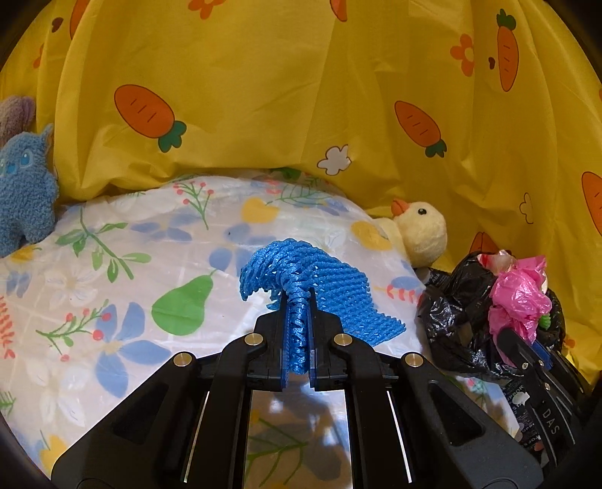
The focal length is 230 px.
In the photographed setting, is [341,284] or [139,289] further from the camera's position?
[139,289]

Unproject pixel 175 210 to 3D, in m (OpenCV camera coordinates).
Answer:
(-0.194, -0.046, 0.324)

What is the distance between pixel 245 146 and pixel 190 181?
0.116 metres

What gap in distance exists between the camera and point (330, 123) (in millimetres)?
329

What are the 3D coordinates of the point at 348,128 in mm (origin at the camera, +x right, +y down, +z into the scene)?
(89, -194, 362)

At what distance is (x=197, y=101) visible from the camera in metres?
0.294

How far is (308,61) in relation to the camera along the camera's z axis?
0.801 ft

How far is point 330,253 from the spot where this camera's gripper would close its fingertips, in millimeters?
196

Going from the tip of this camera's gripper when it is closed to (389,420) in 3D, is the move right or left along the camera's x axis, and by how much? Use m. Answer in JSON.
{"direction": "right", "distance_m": 0.023}

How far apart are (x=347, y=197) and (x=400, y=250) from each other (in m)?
0.167

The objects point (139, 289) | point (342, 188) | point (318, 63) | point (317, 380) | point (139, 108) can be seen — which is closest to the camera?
point (317, 380)

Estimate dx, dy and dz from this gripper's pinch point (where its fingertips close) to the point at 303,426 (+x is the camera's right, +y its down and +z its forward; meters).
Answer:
(0.005, 0.116, 0.009)

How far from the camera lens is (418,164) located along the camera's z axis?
490 millimetres

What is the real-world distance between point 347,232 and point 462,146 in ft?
1.062

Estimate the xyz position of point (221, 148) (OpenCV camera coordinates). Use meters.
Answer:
(-0.128, -0.153, 0.346)

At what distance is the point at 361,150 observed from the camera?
409 millimetres

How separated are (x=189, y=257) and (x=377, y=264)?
0.263 m

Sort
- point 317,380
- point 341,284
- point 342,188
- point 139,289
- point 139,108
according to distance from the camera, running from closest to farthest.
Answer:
point 317,380 → point 341,284 → point 139,289 → point 139,108 → point 342,188

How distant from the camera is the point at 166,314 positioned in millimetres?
197

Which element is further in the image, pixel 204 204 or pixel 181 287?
pixel 204 204

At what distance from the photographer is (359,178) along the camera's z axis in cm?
45.5

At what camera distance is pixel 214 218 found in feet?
1.110

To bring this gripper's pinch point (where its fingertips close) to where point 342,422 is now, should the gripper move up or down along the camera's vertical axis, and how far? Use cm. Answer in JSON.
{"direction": "down", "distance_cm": 12.0}

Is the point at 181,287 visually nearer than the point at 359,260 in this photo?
Yes

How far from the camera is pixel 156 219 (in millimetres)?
305

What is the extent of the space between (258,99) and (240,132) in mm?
62

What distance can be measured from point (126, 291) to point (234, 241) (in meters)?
0.162
